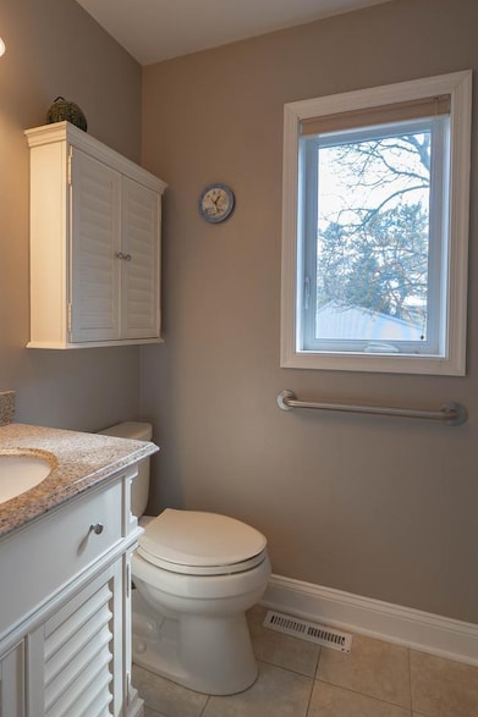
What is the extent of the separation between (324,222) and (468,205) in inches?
20.2

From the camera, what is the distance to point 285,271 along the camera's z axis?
5.42ft

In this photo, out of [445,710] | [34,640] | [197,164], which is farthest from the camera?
[197,164]

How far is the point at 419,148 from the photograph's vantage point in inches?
60.7

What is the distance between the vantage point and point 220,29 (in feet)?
5.23

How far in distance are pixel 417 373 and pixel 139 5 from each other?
5.71 ft

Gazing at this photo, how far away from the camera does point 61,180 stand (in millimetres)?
1249

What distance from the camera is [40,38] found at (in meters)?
1.30

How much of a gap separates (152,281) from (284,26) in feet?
3.83

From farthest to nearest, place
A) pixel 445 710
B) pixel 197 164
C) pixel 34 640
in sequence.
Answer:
pixel 197 164
pixel 445 710
pixel 34 640

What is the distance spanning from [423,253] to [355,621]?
1462 mm

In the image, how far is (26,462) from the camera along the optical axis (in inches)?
40.0

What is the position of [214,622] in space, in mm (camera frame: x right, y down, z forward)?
(-85, 853, 1425)

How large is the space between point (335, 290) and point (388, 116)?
2.21 ft

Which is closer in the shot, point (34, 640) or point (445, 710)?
point (34, 640)

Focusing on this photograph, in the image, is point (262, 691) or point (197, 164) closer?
point (262, 691)

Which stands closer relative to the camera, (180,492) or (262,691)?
(262,691)

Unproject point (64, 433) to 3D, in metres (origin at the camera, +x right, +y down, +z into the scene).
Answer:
(-0.51, 0.21, 1.21)

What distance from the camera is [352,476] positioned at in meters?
1.68

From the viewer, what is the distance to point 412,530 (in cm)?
163

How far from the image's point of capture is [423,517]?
1.62 m

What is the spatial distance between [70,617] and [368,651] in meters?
1.24

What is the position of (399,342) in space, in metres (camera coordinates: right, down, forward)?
(0.62, -0.07, 1.64)
